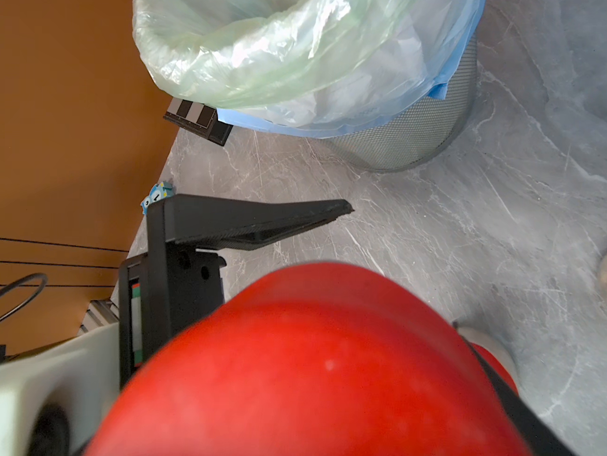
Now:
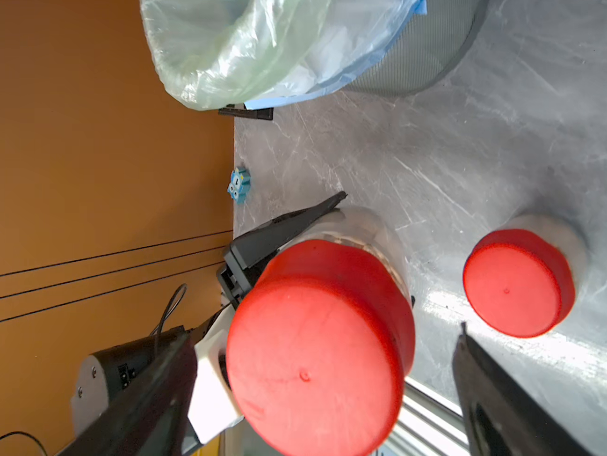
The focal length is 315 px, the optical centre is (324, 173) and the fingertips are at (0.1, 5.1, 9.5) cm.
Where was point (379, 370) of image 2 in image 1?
out of view
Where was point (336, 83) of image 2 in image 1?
[332, 130]
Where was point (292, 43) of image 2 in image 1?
[324, 66]
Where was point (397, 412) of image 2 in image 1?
out of view
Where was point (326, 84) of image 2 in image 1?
[321, 127]
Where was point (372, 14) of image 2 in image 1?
[396, 77]
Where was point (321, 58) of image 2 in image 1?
[331, 98]
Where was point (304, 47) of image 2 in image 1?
[334, 75]
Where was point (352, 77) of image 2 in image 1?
[350, 131]
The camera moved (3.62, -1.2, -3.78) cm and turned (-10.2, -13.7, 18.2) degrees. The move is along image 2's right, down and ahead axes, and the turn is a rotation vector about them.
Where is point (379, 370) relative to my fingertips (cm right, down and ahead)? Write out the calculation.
In image 1: out of view, so can't triangulate
Depth by eye ~ 9.7 cm
Right of the camera ~ 1.7 cm
Down from the camera ~ 5.7 cm
Offset = (right, down, depth) - fingertips = (1.7, 5.7, 9.7) - (0.1, 5.1, 9.5) = (1.6, 0.6, 0.2) cm
Is that point where the fingertips would close? yes
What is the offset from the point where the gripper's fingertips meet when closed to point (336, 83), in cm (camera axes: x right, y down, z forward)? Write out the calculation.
In image 1: (332, 130)
Lens distortion: small
Without the rotation = (332, 130) rotated by (10.2, 13.7, -18.2) degrees = (386, 56)
Parallax in x = 386 - 336 = 50 px
Pixels from centre = 386 - 324 = 62 px
Depth = (focal length * move right - pixels from centre * move ahead) / parallax = (315 * 3.62 - 62 * (-3.78)) / 50 = (1140.3 - (-234.36)) / 50 = 1374.66 / 50 = 27.5 cm
Right of the camera ~ 1.0 cm
Down from the camera ~ -7.3 cm
Offset = (right, down, depth) - fingertips = (1.0, -7.3, 27.5) - (0.1, 5.1, 9.5) = (0.9, -12.4, 18.0) cm
Is that point where the fingertips would close? no
